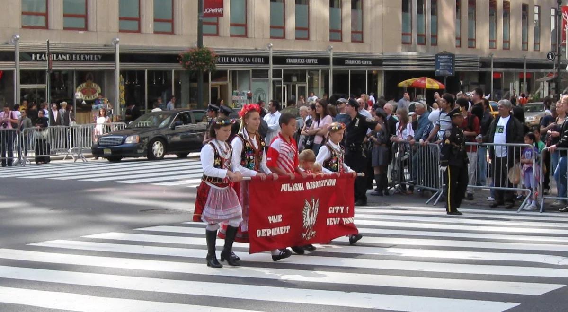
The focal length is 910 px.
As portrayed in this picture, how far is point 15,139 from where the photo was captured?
26.0m

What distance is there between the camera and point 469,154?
16.6 metres

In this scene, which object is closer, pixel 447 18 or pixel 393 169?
pixel 393 169

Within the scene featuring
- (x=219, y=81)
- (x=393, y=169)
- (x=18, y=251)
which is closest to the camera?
(x=18, y=251)

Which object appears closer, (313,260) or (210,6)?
(313,260)

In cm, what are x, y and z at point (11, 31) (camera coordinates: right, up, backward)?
(-1040, 476, -3466)

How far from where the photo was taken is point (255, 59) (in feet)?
146

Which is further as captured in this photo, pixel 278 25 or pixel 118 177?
pixel 278 25

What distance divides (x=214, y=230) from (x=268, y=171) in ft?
3.26

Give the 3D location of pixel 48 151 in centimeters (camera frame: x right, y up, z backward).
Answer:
(-705, 12, -2712)

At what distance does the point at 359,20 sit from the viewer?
51.2m

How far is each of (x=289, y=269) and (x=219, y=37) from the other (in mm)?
34396

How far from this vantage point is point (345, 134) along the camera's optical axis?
15539 mm

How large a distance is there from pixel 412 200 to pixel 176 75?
2555cm

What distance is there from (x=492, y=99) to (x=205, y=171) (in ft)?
166

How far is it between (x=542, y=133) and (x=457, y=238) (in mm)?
6303

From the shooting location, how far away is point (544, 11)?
6606cm

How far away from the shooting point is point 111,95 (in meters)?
38.2

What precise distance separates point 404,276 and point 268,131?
11.2 metres

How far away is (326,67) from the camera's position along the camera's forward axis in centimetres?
4838

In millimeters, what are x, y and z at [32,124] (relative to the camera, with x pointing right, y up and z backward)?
(-8290, 1037, -29922)

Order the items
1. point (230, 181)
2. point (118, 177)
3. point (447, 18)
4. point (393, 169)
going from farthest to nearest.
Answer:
point (447, 18), point (118, 177), point (393, 169), point (230, 181)

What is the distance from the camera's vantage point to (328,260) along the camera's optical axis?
10195 millimetres
